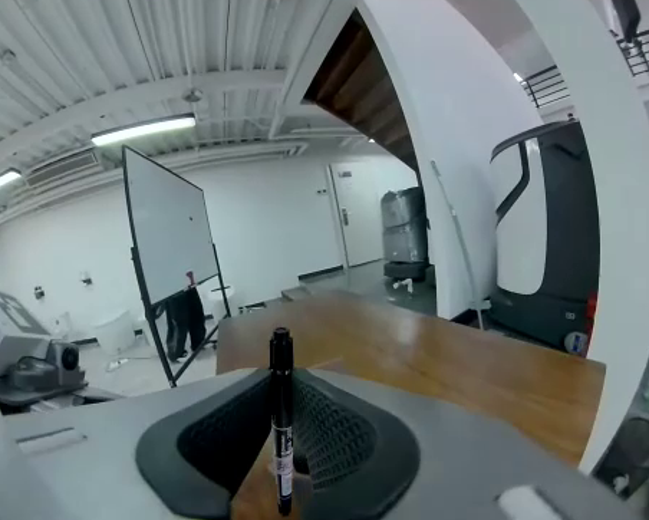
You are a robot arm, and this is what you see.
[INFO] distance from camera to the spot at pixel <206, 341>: 1.46 m
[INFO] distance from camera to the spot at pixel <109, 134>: 1.34 m
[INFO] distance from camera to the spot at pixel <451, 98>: 1.24 m
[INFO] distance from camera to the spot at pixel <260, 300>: 3.37 m
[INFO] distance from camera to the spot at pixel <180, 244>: 1.28 m
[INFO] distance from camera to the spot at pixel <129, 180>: 0.79 m
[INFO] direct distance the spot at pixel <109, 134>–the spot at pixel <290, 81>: 1.95 m
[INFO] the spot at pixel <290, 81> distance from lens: 1.79 m
